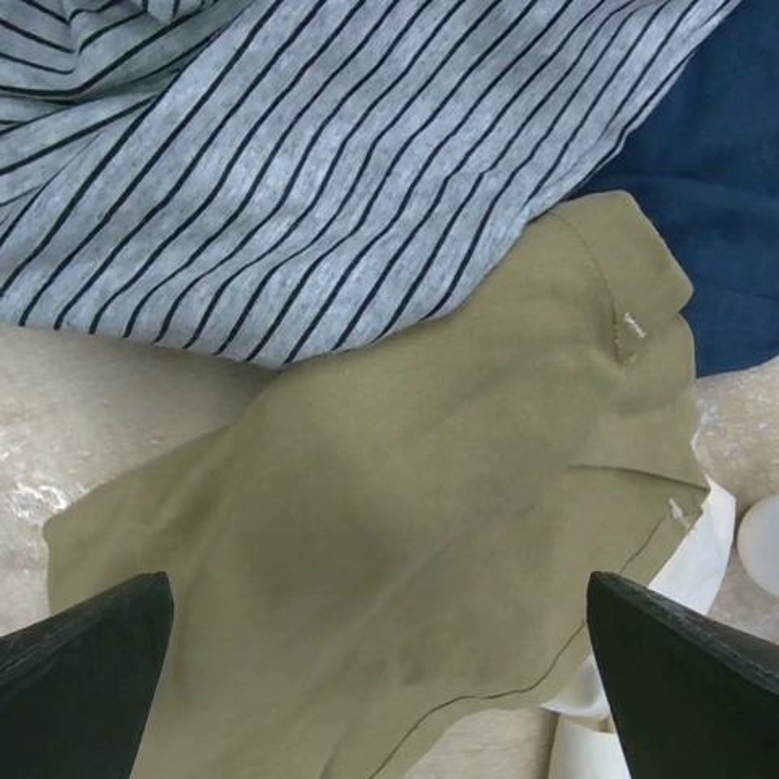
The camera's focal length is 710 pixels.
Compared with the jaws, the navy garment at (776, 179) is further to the right in the image.
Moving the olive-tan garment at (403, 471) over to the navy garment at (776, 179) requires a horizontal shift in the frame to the right.
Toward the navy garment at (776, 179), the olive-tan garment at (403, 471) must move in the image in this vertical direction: up.
